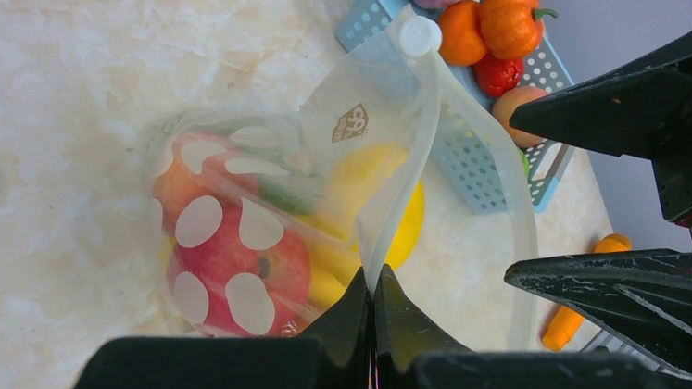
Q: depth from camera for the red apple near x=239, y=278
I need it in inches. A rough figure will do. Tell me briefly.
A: In camera coordinates, the red apple near x=239, y=278 has a depth of 8 in.
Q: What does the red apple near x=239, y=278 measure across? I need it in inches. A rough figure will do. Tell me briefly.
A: From the image, the width of the red apple near x=239, y=278 is estimated at 3 in.
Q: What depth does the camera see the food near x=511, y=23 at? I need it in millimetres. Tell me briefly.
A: From the viewpoint of this photo, the food near x=511, y=23 is 428 mm away.
